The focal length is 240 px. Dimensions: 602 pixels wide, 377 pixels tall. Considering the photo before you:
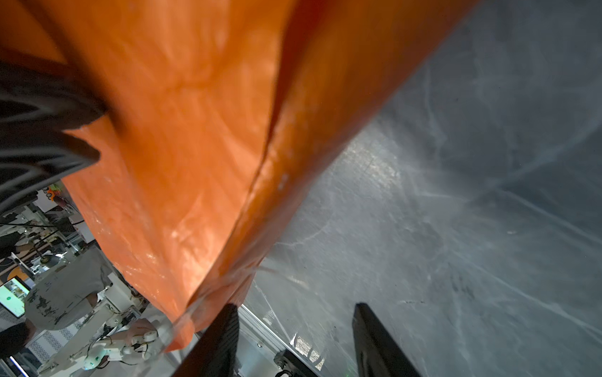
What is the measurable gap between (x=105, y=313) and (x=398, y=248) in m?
1.24

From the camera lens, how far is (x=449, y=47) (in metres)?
0.08

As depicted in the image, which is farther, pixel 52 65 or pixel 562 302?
pixel 562 302

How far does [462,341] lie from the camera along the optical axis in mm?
156

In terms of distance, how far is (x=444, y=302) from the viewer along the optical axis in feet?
0.48

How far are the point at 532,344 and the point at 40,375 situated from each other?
1177 mm

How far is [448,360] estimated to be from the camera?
0.572 feet

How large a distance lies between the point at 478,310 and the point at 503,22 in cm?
13.1

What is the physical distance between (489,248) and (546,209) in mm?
28

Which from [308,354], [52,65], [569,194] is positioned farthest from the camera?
[308,354]

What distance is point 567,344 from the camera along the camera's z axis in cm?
12.0

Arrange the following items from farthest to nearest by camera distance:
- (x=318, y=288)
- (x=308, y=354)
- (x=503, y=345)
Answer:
1. (x=308, y=354)
2. (x=318, y=288)
3. (x=503, y=345)

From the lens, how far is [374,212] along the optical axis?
135 millimetres

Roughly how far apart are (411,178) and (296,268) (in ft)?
0.45

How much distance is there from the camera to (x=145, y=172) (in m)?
0.07

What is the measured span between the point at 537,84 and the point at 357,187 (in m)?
0.08

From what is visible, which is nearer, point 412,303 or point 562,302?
point 562,302

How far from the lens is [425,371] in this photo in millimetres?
198

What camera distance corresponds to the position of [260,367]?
53.4cm

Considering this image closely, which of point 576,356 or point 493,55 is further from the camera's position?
point 576,356

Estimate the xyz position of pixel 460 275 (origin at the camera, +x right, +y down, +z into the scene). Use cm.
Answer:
(8.4, 4.2, 12.9)

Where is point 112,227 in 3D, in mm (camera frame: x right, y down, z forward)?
(-106, 20, 132)

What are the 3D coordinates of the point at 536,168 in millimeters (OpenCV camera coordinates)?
(84, -7, 87)
